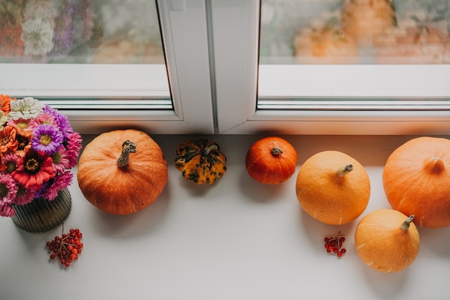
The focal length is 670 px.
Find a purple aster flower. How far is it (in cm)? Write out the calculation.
Pixel: (47, 139)
Opposite edges: (33, 136), (62, 142)
Apparent span = sqrt((62 - 33)^2 + (142 - 136)^2) = 30 px
Physical span: about 4.6 cm
Depth = focal length * physical span / apparent span = 670 * 4.6 / 30 = 102.7 cm
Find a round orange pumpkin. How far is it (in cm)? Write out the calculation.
Pixel: (122, 171)
Opposite edges: (77, 180), (166, 163)
Apparent span = sqrt((166 - 77)^2 + (180 - 163)^2) = 91 px
Physical span: about 15.8 cm
Depth = focal length * physical span / apparent span = 670 * 15.8 / 91 = 116.3 cm
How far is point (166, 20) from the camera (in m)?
1.039
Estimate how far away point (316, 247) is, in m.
1.221
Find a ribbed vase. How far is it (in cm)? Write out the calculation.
Pixel: (43, 213)
Opposite edges: (14, 223), (71, 203)
Apparent span = sqrt((71 - 14)^2 + (223 - 203)^2) = 60 px
Physical span: about 10.7 cm
Depth = focal length * physical span / apparent span = 670 * 10.7 / 60 = 119.5 cm
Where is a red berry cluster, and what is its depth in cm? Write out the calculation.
Pixel: (66, 247)
Opposite edges: (53, 259), (80, 232)
Apparent span = sqrt((80 - 53)^2 + (259 - 232)^2) = 38 px
Physical span: about 6.8 cm
Depth = focal length * physical span / apparent span = 670 * 6.8 / 38 = 119.9 cm
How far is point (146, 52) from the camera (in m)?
1.182
